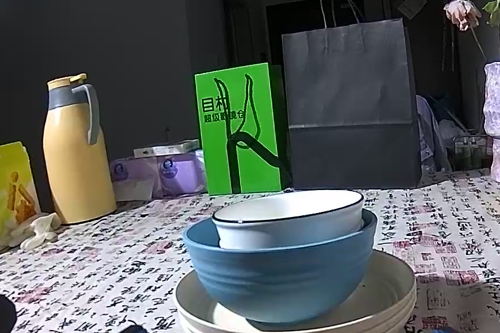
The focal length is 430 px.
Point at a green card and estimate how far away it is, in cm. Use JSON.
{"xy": [240, 103], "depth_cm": 88.3}
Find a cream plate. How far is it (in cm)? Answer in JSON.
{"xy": [387, 285], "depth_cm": 37.8}
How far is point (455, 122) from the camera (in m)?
2.495
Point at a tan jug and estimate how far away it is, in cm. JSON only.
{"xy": [75, 142], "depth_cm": 80.3}
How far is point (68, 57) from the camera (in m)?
3.021
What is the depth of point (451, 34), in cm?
297.8
